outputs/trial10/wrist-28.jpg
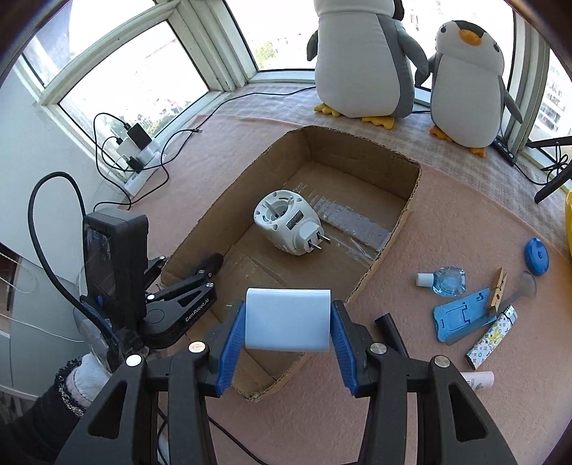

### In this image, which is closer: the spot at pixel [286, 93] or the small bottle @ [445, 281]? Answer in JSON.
{"estimate": "small bottle @ [445, 281]"}

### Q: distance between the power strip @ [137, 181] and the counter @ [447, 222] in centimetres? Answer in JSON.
{"estimate_cm": 59.8}

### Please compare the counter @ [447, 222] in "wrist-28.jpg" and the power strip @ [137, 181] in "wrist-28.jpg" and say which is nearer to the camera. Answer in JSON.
{"estimate": "counter"}

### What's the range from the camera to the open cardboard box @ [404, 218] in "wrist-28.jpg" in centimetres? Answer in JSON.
{"estimate_cm": 16.8}

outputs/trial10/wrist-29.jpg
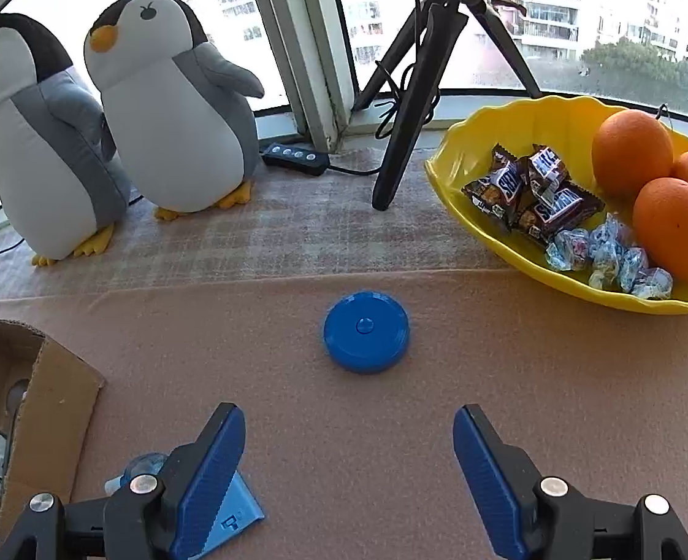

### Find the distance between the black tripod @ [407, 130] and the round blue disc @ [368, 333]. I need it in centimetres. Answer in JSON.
{"estimate_cm": 14.3}

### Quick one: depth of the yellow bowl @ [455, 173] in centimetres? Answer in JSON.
{"estimate_cm": 24.9}

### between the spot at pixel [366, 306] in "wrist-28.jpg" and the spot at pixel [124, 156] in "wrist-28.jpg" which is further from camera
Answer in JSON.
{"estimate": "spot at pixel [124, 156] in \"wrist-28.jpg\""}

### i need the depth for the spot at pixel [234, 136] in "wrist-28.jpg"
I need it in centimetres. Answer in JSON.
{"estimate_cm": 39.4}

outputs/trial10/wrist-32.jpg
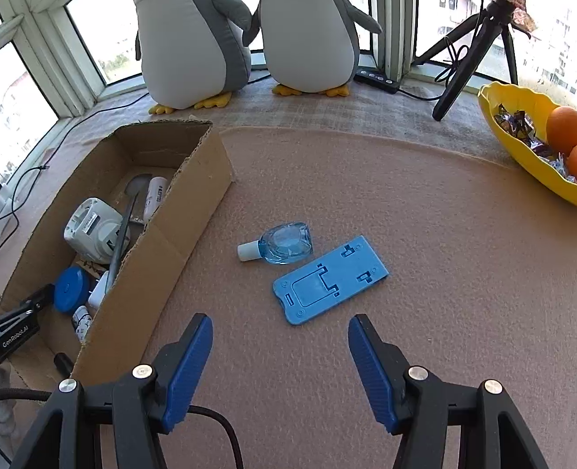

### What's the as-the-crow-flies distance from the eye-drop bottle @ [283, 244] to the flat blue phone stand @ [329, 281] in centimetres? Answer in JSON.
{"estimate_cm": 4.4}

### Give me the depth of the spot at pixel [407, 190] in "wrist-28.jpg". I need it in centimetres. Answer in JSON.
{"estimate_cm": 21.4}

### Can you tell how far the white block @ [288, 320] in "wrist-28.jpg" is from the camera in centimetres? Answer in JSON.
{"estimate_cm": 11.0}

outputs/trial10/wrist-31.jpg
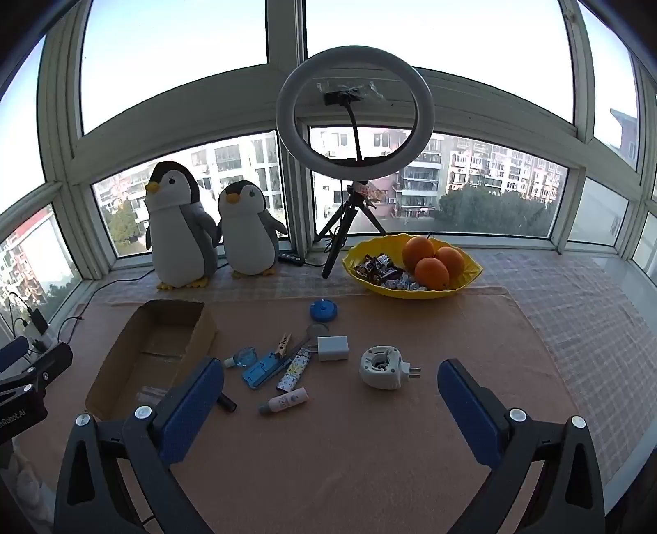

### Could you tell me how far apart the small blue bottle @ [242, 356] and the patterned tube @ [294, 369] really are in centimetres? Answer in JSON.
{"estimate_cm": 9.0}

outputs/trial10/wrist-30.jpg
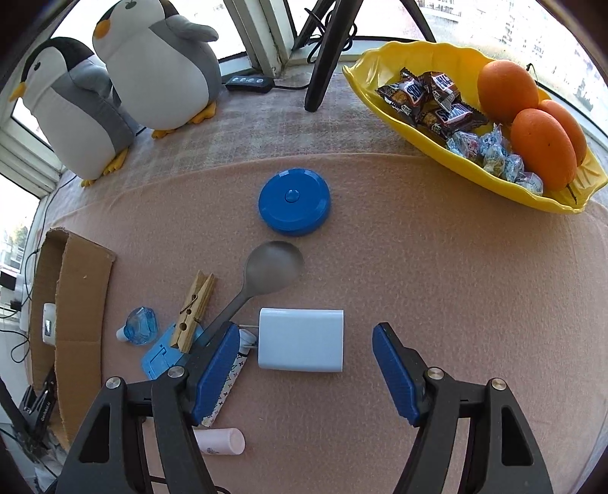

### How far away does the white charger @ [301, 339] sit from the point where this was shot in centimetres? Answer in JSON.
{"estimate_cm": 12.0}

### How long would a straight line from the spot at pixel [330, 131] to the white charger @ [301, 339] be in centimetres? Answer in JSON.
{"estimate_cm": 17.1}

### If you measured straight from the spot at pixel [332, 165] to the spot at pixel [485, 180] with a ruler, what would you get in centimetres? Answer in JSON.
{"estimate_cm": 11.2}

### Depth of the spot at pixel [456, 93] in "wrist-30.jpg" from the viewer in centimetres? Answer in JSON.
{"estimate_cm": 13.6}

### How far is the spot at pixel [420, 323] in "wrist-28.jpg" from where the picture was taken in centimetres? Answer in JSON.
{"estimate_cm": 17.8}

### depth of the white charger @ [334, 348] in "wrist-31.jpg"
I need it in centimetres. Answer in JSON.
{"estimate_cm": 37.6}

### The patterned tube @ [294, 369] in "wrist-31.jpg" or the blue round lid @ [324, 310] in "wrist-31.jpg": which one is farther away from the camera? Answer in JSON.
{"estimate": "blue round lid"}

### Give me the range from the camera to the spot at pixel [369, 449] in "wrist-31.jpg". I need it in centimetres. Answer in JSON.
{"estimate_cm": 27.0}

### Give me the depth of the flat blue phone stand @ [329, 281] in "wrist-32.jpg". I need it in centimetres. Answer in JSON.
{"estimate_cm": 18.5}

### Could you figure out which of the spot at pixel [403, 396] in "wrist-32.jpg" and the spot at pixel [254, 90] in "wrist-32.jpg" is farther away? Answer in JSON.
{"estimate": "spot at pixel [254, 90] in \"wrist-32.jpg\""}

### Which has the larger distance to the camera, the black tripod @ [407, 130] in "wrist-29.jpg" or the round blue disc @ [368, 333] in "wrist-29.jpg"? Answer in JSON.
{"estimate": "black tripod"}

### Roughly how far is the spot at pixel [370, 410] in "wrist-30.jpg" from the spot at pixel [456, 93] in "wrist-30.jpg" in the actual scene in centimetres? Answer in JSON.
{"estimate_cm": 26.4}

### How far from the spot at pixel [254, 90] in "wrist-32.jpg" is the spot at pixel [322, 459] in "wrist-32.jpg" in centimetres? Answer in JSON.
{"estimate_cm": 44.0}

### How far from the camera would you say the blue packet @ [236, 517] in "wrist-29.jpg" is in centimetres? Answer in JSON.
{"estimate_cm": 16.7}

